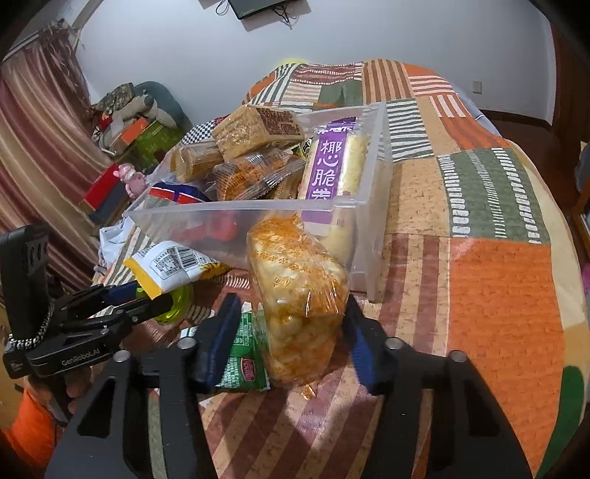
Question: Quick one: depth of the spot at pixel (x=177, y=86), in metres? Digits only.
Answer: 1.238

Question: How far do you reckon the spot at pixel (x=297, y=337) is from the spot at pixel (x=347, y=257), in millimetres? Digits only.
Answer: 51

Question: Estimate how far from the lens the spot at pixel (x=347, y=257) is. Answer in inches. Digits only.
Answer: 4.6

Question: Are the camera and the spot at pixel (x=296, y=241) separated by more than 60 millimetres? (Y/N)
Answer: Y

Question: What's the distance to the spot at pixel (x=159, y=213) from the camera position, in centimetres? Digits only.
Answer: 16.3

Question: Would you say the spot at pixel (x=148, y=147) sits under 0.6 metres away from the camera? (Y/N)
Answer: N

